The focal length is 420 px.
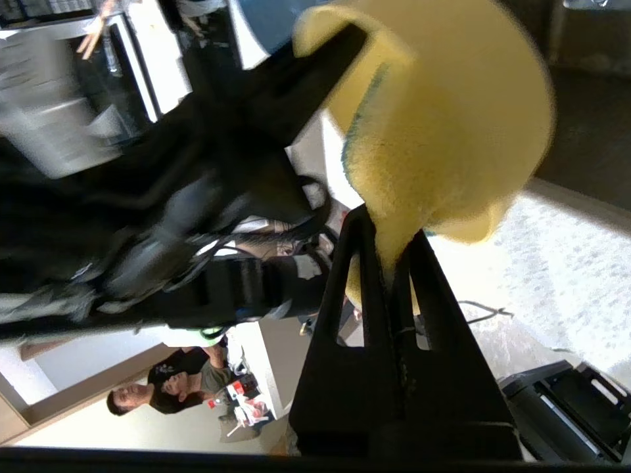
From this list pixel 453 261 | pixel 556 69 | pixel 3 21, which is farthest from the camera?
pixel 3 21

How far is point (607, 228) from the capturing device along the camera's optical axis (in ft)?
0.68

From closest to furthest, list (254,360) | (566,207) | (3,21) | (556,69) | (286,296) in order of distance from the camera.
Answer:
(566,207) → (556,69) → (286,296) → (3,21) → (254,360)

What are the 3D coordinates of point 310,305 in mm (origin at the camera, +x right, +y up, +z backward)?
(-5, -90, -553)

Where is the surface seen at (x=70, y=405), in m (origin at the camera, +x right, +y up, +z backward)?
(-1.955, -1.359, -3.473)

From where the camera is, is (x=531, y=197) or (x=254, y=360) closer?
(x=531, y=197)

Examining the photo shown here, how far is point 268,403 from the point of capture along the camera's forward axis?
172.2cm

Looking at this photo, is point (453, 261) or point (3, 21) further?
point (3, 21)

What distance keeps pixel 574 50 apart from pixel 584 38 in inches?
0.52

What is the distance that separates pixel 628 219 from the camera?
205mm

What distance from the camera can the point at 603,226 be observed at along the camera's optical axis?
0.21 metres

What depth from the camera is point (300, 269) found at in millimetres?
560

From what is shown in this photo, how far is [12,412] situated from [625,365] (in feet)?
13.30

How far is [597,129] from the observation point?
291 mm

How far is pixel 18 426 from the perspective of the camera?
10.828 feet

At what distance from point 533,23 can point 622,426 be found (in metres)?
0.70

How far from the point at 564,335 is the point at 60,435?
416.3 centimetres

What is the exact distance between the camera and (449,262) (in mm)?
338

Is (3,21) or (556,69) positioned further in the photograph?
(3,21)

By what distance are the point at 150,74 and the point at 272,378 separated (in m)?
1.09

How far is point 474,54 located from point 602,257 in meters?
0.16

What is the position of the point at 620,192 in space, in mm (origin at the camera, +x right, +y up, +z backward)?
(170, 25, -224)

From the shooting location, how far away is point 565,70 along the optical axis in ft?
1.30
